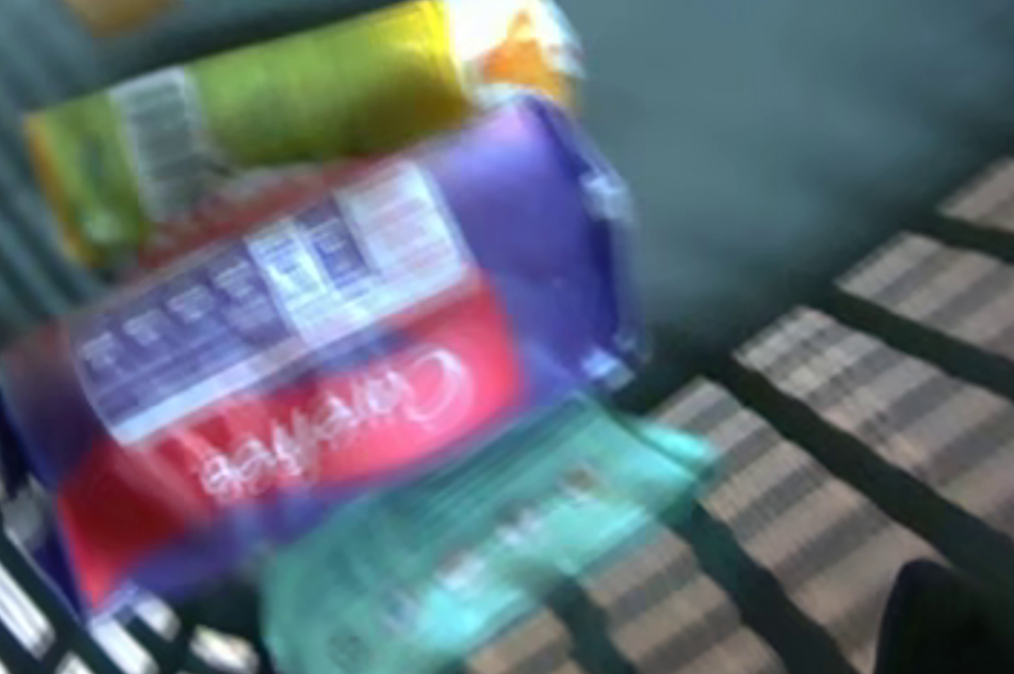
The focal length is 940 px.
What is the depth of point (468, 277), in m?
0.168
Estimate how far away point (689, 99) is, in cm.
28.5
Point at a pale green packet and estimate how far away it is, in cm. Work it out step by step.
Location: (430, 565)
Endpoints: (277, 673), (636, 421)
Apparent size = √((636 - 277)² + (673 - 421)²) = 439 px
Real size ≈ 12.0 cm
Distance = focal length · real size / apparent size = 940 · 12.0 / 439 = 25.7 cm
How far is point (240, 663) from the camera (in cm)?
28.0
